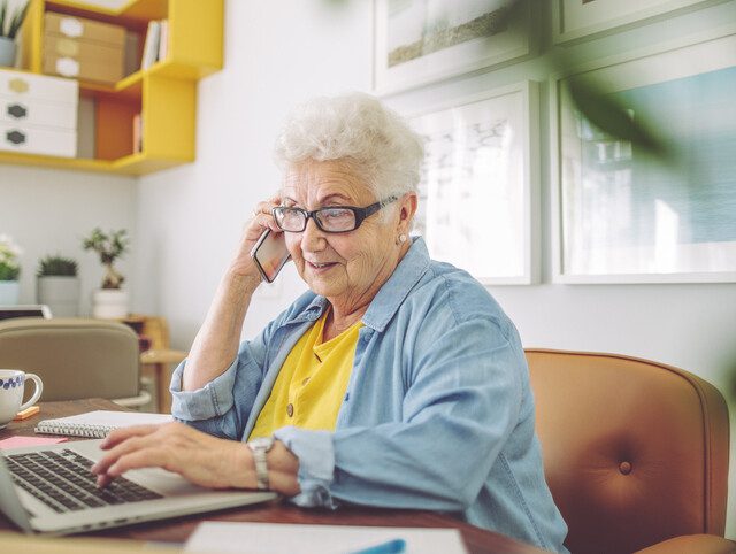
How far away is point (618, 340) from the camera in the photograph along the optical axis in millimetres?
1552

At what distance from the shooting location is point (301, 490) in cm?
76

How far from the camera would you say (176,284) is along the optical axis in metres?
3.51

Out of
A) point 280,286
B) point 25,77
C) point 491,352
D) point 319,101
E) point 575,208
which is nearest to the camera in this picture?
point 491,352

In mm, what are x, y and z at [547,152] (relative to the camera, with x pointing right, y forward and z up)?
(439, 1722, 304)

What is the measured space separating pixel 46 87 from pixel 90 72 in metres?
0.24

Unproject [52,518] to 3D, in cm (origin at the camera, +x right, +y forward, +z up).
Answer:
(-30, 66, -23)

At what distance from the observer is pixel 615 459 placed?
113cm

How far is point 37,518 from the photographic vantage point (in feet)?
2.15

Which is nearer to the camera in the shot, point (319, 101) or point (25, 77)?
point (319, 101)

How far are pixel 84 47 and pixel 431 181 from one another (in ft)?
7.26

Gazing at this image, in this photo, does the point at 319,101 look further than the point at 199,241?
No

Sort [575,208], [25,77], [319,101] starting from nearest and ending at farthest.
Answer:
[319,101] → [575,208] → [25,77]

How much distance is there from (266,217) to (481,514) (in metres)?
0.76

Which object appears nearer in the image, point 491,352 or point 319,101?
point 491,352

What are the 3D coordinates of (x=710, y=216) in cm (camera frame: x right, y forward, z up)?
(63, 130, 11)

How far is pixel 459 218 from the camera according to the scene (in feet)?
6.43

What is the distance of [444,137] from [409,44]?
0.54 metres

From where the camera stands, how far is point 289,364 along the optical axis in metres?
1.28

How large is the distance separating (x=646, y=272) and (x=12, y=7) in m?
3.43

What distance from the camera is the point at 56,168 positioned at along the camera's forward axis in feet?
11.9

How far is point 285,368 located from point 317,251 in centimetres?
22

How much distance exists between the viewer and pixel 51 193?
364 centimetres
